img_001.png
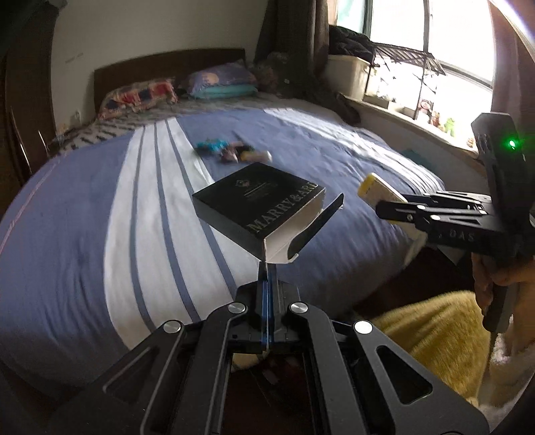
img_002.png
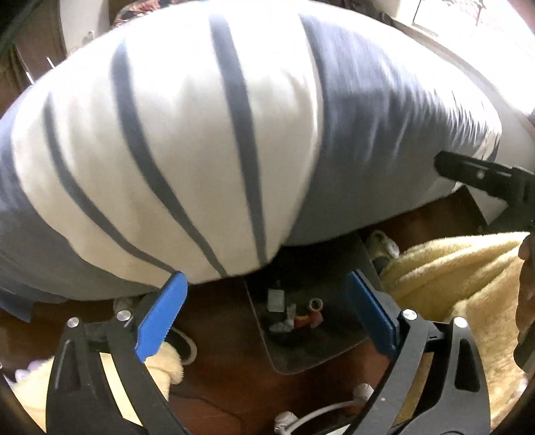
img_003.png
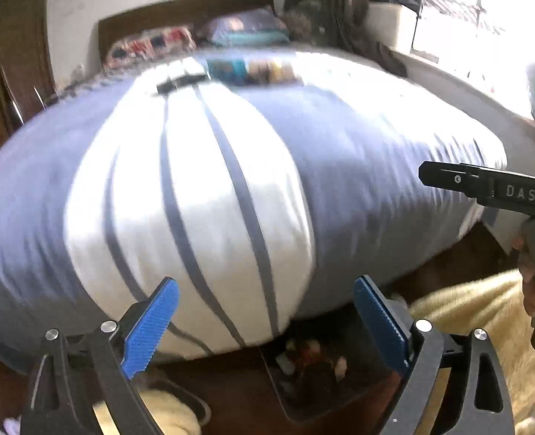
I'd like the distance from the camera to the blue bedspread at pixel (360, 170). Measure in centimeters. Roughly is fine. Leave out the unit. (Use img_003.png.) 19
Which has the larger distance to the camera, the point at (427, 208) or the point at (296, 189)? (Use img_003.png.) point at (427, 208)
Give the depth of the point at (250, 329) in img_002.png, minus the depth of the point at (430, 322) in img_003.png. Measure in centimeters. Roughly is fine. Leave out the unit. 33
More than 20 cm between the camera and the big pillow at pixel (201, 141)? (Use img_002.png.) Nope
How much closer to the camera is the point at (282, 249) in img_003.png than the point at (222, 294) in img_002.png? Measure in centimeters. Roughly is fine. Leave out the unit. 25
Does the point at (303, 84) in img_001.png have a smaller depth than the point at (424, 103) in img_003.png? Nope
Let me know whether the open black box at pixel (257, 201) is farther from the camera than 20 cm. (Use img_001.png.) Nope
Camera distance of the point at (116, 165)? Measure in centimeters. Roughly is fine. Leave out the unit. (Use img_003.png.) 18
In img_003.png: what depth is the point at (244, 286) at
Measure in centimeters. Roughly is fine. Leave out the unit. 19
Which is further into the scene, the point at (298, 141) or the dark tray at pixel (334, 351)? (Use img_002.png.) dark tray at pixel (334, 351)
